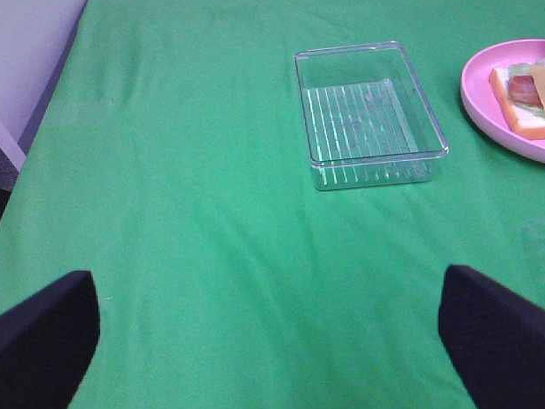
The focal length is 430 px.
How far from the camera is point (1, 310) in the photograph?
39.3 centimetres

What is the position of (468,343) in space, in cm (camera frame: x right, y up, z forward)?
(4.8, -3.4, 10.9)

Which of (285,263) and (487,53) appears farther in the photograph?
(487,53)

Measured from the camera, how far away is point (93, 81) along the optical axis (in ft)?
1.953

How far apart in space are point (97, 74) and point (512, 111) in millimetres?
532

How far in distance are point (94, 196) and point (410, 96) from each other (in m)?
0.385

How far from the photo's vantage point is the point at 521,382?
90mm

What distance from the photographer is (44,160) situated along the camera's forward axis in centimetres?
50.7

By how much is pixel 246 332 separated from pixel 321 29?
470 millimetres

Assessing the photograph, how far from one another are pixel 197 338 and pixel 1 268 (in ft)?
0.687

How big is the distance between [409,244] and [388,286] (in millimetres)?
50

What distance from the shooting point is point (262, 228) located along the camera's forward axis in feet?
1.412

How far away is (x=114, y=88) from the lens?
584 millimetres

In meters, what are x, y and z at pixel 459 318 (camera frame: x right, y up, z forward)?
(0.047, -0.029, 0.113)

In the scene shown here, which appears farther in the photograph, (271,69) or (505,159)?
(271,69)

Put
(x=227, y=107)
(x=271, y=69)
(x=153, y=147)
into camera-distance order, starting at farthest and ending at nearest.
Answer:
1. (x=271, y=69)
2. (x=227, y=107)
3. (x=153, y=147)

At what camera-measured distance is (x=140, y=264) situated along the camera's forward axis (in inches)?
16.28

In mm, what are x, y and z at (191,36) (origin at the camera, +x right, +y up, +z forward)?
(-124, 256, 652)

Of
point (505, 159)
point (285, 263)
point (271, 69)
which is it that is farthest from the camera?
point (271, 69)

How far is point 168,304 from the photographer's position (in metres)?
0.387

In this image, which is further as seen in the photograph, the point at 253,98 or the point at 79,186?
the point at 253,98

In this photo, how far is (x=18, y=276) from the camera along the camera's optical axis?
41.4 cm

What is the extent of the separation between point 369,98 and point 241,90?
16.6 centimetres
